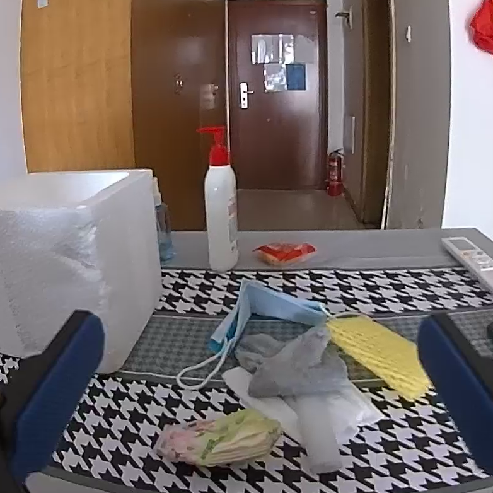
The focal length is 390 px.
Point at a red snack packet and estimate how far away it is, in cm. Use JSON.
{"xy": [285, 253], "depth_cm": 54.8}
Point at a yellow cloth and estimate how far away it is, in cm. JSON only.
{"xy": [379, 352], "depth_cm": 31.4}
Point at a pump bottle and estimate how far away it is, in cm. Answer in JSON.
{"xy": [222, 217], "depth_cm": 51.8}
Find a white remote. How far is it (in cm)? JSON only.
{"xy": [480, 264], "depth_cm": 47.8}
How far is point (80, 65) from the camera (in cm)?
145.8
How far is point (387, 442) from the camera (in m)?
0.24
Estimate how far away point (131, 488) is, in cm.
19.8
